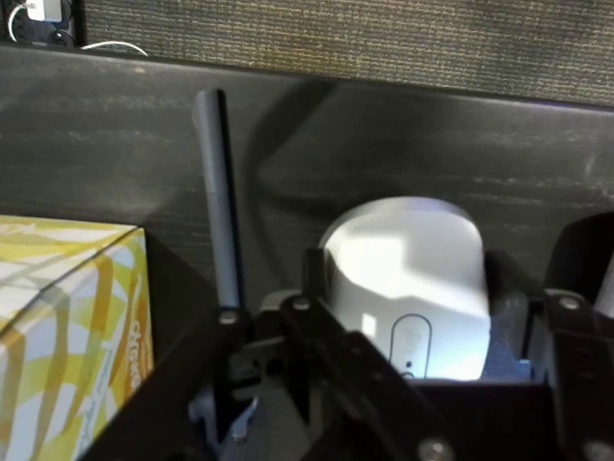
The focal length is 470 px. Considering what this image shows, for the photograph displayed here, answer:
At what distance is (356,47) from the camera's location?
0.816 meters

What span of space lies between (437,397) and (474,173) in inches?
4.05

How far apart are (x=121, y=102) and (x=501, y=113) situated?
134 millimetres

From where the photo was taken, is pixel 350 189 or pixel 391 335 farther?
pixel 350 189

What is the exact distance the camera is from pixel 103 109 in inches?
6.76

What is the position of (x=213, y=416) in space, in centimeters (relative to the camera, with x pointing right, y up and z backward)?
(-1.9, -3.8, -9.6)

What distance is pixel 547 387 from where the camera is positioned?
0.094 metres

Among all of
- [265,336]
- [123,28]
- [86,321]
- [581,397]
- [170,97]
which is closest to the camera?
[581,397]

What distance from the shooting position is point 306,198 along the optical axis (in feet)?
0.584

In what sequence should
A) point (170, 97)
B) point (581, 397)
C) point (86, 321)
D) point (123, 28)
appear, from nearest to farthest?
point (581, 397) < point (86, 321) < point (170, 97) < point (123, 28)

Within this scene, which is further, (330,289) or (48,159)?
(48,159)

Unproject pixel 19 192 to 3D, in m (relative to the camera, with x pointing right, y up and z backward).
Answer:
(-0.111, 0.015, -0.186)

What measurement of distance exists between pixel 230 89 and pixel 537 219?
0.123 m

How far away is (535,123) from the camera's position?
16.3 cm

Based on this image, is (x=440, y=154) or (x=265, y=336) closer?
(x=265, y=336)

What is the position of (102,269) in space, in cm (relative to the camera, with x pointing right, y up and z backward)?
(-6.6, -1.3, -15.5)

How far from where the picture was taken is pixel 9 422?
112 millimetres

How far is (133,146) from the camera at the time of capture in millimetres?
176

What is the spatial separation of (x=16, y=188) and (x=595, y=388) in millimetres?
198

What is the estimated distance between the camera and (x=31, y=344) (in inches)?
4.69

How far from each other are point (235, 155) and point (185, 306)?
0.068m

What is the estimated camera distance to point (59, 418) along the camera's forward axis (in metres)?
0.132

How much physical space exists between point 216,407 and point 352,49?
2.642 feet
